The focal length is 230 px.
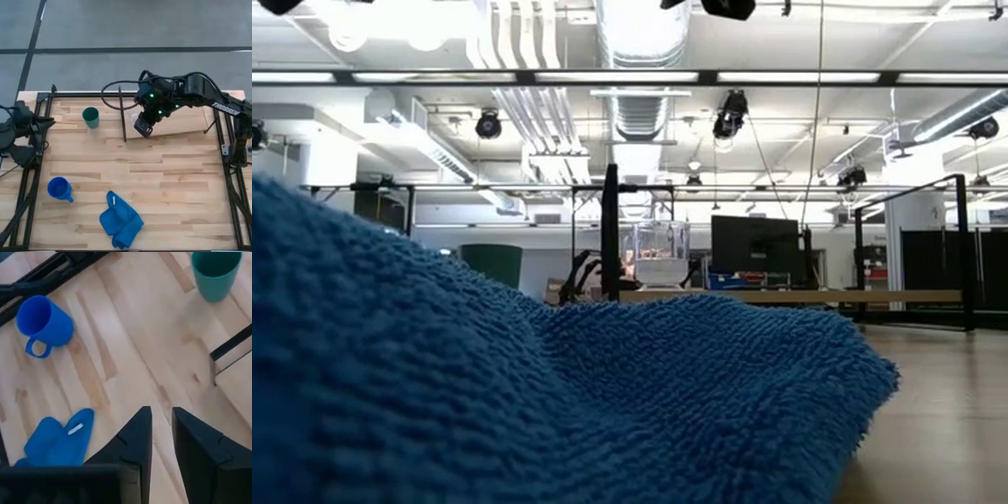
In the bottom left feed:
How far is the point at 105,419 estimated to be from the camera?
47.2 centimetres

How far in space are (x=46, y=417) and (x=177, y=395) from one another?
0.292 m

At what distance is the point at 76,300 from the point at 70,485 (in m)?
0.568

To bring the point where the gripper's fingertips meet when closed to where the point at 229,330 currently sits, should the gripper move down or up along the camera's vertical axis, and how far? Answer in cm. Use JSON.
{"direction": "up", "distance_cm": 10.9}

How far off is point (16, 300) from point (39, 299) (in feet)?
0.575

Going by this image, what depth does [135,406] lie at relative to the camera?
0.454m

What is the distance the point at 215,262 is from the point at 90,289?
290 mm

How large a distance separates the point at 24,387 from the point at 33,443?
0.439ft

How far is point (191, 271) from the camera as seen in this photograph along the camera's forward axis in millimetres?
465

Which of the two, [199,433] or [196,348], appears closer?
[199,433]

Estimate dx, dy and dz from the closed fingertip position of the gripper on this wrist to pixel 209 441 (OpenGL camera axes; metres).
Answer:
(0.006, -0.002, 0.039)

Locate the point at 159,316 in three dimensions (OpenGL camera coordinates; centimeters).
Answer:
(7.0, 12.8, -47.2)

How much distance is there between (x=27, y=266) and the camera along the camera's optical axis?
0.627m

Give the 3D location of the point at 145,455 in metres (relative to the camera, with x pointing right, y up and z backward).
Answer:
(0.006, -0.022, -0.063)

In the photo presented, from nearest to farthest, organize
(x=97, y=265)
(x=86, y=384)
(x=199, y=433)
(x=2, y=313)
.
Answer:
1. (x=199, y=433)
2. (x=86, y=384)
3. (x=97, y=265)
4. (x=2, y=313)

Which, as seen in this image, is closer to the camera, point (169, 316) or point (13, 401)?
point (169, 316)

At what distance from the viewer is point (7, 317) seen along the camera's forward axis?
2.008ft

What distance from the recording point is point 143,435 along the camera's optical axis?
7.4 cm

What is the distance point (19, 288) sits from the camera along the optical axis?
0.541 m

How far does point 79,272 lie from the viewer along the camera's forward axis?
1.863 ft

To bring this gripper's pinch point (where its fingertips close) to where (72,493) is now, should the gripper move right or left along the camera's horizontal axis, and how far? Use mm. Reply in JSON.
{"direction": "left", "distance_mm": 28}

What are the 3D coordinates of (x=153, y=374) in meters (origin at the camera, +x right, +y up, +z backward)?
(0.056, 0.008, -0.453)

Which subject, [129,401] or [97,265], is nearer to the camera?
[129,401]

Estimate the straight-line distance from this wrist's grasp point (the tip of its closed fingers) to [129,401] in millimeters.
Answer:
354

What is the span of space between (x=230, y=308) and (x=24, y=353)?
0.480 m

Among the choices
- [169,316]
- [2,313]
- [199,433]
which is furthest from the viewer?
[2,313]

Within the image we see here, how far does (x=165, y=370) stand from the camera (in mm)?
446
